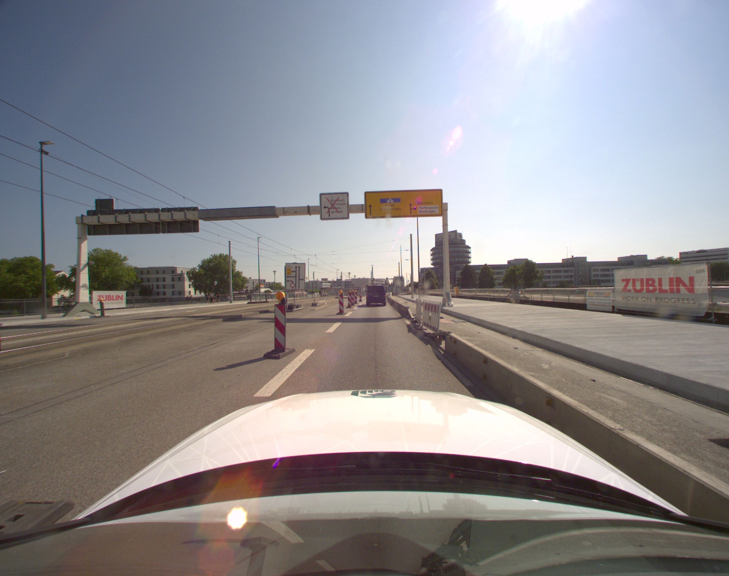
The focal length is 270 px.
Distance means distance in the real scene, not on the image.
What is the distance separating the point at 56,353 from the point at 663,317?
18.3 m

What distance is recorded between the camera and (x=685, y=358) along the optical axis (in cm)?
483

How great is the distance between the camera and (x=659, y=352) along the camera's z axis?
17.4 ft

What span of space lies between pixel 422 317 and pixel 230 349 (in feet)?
21.6

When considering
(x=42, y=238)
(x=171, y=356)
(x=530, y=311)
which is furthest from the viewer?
(x=42, y=238)

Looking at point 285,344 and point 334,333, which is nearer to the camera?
point 285,344

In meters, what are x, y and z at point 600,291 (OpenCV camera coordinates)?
(10.97, 0.23, 12.96)

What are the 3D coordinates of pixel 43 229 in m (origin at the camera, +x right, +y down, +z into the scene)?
(-22.86, -3.95, 19.10)

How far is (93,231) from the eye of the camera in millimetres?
22063

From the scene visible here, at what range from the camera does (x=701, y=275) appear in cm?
888

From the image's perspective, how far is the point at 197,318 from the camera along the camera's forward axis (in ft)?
45.3

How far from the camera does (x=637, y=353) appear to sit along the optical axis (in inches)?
208

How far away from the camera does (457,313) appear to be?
1526cm

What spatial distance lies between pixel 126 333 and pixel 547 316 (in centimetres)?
1555

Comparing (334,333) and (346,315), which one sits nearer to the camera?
(334,333)

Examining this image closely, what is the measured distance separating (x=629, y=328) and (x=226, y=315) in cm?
1655

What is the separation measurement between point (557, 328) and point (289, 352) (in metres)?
7.94

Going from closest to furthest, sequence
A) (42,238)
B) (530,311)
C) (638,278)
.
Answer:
(638,278), (530,311), (42,238)

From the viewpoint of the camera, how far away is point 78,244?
21301 millimetres

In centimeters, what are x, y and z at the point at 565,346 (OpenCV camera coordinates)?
(465, 140, 647)

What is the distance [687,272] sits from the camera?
923 centimetres

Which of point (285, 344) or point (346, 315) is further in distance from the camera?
point (346, 315)

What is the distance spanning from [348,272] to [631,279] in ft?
139
